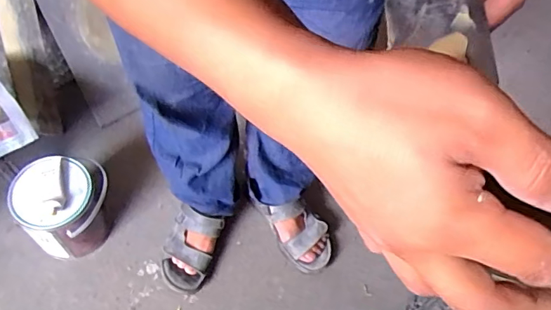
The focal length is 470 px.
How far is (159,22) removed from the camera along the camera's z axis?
222mm

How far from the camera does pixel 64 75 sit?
1.148 meters

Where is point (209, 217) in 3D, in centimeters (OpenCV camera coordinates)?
(-13.3, 12.6, 92.0)

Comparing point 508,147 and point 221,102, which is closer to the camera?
point 508,147

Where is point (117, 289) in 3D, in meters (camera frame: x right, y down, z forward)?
(-0.320, 0.272, 0.904)

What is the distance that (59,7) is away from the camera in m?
0.951

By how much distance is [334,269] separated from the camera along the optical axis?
976mm

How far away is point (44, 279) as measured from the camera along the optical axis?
0.897 meters

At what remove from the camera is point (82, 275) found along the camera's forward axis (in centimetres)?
91.4

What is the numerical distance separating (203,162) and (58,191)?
26.7 cm

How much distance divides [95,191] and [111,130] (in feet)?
0.963

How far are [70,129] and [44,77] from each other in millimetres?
132

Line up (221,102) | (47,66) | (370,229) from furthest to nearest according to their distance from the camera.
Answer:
(47,66) → (221,102) → (370,229)

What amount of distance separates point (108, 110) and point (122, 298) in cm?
45.0

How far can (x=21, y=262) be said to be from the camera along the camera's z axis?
899 millimetres

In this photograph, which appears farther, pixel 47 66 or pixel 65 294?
pixel 47 66

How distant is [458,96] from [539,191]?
1.85 inches

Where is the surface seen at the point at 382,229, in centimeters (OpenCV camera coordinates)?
(4.4, 3.1, 19.6)

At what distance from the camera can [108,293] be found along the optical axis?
2.953 feet

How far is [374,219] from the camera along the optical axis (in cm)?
19.5

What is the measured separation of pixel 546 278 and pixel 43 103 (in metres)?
1.047

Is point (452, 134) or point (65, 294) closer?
point (452, 134)

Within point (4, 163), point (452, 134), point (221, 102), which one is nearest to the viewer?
point (452, 134)
